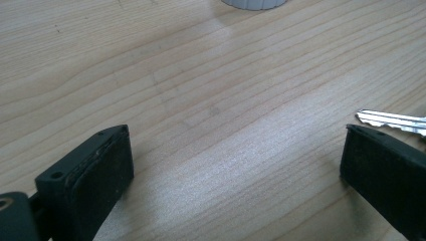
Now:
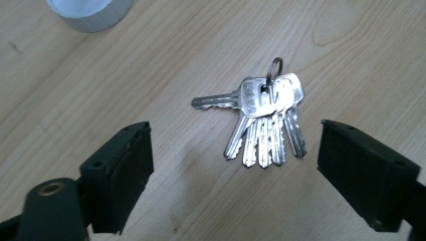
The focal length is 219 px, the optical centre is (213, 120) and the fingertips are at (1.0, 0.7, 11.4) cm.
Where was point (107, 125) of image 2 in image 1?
[238, 102]
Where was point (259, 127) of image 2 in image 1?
out of view
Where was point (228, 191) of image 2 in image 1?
out of view
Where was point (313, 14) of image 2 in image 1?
out of view
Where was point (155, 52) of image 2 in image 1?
[312, 48]
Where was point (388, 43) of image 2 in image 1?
out of view
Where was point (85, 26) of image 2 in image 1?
[241, 0]
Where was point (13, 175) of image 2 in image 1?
[96, 120]
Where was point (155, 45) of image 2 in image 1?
[313, 41]
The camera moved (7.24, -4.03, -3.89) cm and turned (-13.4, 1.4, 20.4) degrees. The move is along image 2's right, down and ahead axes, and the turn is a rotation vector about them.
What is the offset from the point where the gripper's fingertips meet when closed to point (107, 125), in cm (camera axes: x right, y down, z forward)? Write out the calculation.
Same point in image 1: (238, 102)
Lens distortion: small
With the camera's turn undone = (238, 102) rotated by (13.4, -1.4, -20.4) degrees = (216, 42)
Disparity in x = 216 - 107 = 109 px
Pixels from centre = 216 - 213 = 3 px
Depth = (focal length * move right - pixels from centre * move ahead) / disparity = (219 * 7.24 - 3 * (-3.89)) / 109 = (1585.56 - (-11.67)) / 109 = 1597.23 / 109 = 14.7 cm
Right of the camera = (x - centre x) * depth / focal length = (107 - 213) * 14.7 / 219 = -7.1 cm
Down from the camera = (y - centre y) * depth / focal length = (125 - 120) * 14.7 / 219 = 0.3 cm
Offset = (right, down, depth) - fingertips = (-7.1, 0.3, 14.7) - (1.0, 0.7, 11.4) = (-8.1, -0.4, 3.3) cm
Would the fingertips close on that exact spot? no
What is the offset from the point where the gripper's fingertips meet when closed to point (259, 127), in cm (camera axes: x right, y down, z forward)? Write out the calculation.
Same point in image 1: out of view, so can't triangulate
Estimated depth ≈ 13.2 cm
Right of the camera = (x - centre x) * depth / focal length = (259 - 213) * 13.2 / 219 = 2.8 cm
Down from the camera = (y - centre y) * depth / focal length = (127 - 120) * 13.2 / 219 = 0.4 cm
Offset = (right, down, depth) - fingertips = (2.8, 0.4, 13.2) - (1.0, 0.7, 11.4) = (1.8, -0.3, 1.8) cm
Would the fingertips close on that exact spot? no
